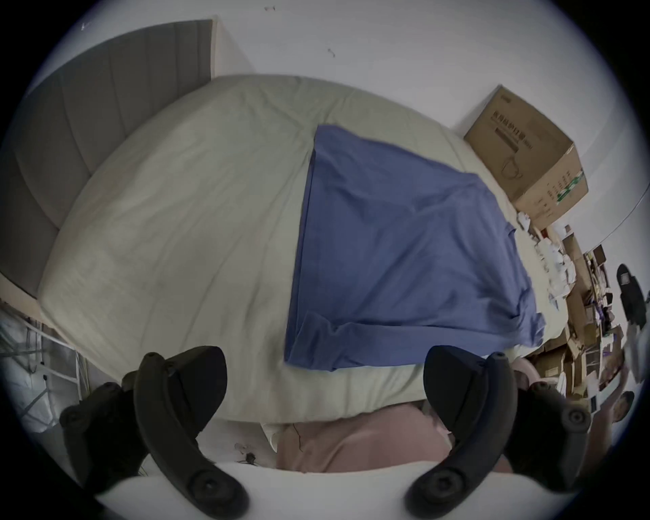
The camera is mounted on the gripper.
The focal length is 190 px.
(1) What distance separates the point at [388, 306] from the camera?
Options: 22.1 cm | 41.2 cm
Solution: 22.1 cm
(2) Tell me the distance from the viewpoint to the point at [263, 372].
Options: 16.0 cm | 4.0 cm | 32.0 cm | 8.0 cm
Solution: 16.0 cm
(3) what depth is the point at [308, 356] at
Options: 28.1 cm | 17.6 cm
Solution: 17.6 cm
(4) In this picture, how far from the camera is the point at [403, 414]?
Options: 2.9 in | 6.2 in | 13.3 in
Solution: 6.2 in
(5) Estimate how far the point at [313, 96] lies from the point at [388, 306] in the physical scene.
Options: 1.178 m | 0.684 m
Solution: 0.684 m
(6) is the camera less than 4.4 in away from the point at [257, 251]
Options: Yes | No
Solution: No
